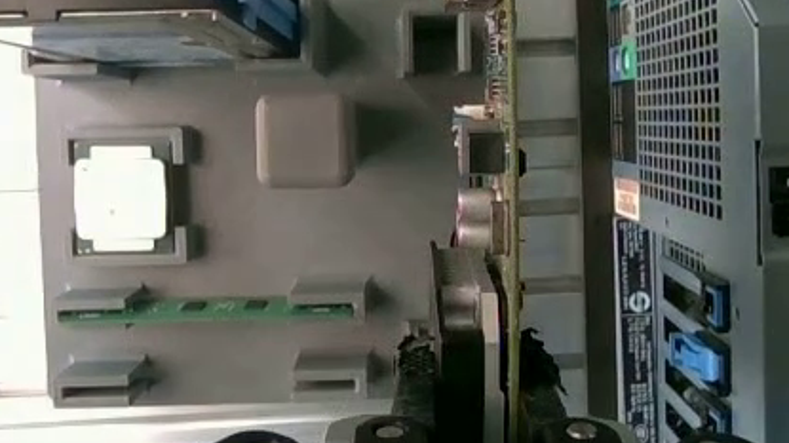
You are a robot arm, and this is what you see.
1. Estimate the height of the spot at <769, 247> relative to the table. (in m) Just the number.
0.166
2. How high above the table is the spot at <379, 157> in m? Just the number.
0.000
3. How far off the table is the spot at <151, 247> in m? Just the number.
0.021
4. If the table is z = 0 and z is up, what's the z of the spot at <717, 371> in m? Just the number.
0.140
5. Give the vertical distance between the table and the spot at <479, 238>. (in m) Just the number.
0.216
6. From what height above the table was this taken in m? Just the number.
0.373
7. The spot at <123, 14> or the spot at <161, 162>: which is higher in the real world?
spot at <123, 14>
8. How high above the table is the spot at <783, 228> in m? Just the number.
0.166
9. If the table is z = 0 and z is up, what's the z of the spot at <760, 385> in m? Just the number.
0.164
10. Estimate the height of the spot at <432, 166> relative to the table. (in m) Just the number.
0.000
